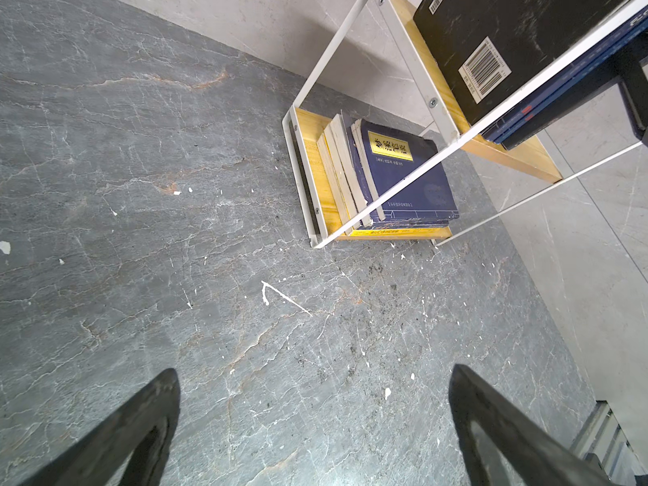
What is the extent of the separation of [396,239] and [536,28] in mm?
264

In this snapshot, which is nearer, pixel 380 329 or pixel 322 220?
pixel 322 220

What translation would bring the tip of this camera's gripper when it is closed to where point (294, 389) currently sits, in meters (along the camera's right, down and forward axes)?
(-0.026, 0.085, 0.168)

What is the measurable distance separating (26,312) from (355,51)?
55.8 centimetres

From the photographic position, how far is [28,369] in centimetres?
17.5

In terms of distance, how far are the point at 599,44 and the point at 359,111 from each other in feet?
1.398

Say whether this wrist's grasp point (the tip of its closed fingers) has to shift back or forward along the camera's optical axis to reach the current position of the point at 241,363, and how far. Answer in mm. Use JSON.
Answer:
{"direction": "forward", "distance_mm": 151}

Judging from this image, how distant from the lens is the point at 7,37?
23.9 centimetres

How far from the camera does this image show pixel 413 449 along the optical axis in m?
0.314

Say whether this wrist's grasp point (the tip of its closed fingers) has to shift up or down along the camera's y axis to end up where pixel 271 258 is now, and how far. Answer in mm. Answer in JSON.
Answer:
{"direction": "up", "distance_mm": 31}

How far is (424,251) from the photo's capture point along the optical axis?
0.491 m

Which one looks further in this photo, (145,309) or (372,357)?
(372,357)

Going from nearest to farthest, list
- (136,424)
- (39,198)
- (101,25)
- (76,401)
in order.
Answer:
1. (136,424)
2. (76,401)
3. (39,198)
4. (101,25)

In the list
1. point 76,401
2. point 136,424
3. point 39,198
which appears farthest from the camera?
point 39,198

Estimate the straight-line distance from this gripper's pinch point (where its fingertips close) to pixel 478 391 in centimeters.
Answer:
5.1

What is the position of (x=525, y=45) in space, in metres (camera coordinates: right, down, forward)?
(0.142, -0.131, 0.191)

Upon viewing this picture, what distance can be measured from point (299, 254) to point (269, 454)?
183mm

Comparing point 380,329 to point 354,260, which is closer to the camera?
point 380,329

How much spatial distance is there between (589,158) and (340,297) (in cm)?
77.4

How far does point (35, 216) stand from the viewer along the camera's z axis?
20.4cm

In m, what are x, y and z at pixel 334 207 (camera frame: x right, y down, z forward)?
(0.013, -0.043, 0.348)

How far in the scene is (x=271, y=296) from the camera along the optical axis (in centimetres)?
28.9

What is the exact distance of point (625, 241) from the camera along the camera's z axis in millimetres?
646

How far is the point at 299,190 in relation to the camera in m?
0.374

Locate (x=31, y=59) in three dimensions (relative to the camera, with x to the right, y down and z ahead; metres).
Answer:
(-0.281, -0.165, 0.244)

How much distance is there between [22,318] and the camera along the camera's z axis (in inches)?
7.13

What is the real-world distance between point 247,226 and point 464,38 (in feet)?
0.863
